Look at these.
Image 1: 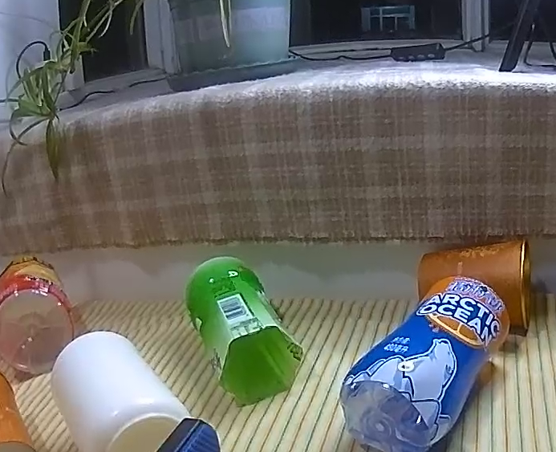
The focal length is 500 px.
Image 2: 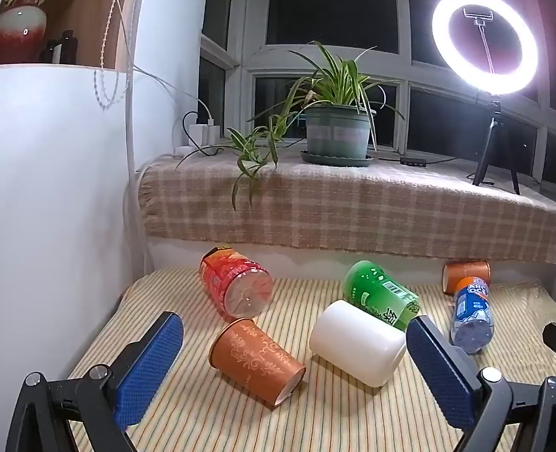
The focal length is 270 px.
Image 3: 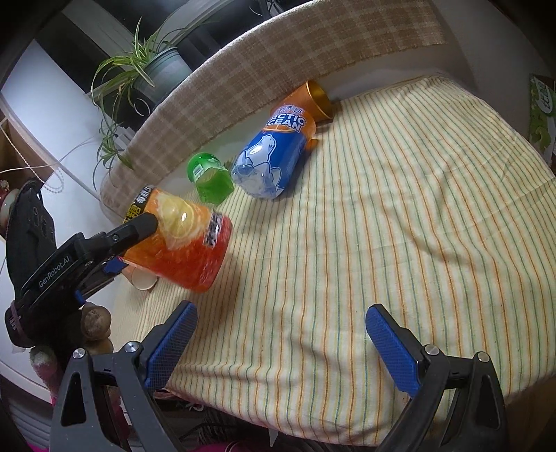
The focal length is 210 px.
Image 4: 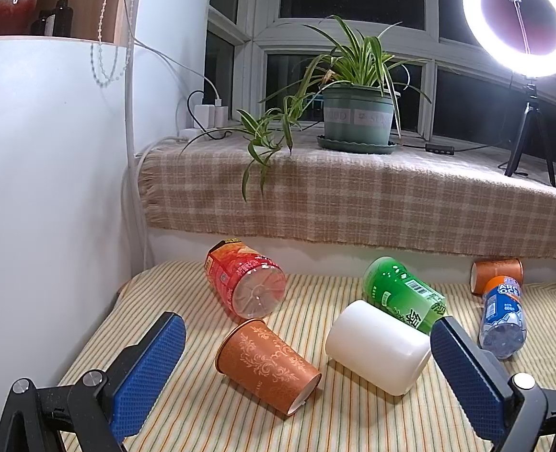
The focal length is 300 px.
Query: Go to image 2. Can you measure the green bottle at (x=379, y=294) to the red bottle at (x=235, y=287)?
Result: 193 millimetres
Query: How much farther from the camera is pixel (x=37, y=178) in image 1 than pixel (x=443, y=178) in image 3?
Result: 333 millimetres
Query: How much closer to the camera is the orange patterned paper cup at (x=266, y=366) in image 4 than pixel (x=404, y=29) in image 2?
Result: 615 millimetres
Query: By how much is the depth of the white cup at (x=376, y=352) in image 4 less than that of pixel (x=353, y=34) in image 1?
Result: 849 millimetres
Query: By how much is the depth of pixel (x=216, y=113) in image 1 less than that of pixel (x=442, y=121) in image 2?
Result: 595 millimetres
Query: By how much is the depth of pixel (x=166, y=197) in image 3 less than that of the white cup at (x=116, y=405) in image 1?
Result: 85 millimetres
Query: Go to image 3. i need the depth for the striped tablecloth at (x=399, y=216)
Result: 147 millimetres
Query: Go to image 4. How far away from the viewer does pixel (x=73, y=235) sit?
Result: 345 millimetres
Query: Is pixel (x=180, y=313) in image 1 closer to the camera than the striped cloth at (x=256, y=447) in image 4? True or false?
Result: false
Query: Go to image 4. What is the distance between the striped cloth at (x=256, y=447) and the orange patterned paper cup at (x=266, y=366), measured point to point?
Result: 76 millimetres
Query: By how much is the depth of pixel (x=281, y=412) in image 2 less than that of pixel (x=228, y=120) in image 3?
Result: 104 millimetres
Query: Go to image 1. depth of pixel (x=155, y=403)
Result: 242 millimetres
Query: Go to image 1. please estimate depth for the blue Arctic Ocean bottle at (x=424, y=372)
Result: 236 millimetres
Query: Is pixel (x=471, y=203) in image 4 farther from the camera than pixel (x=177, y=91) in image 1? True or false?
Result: false
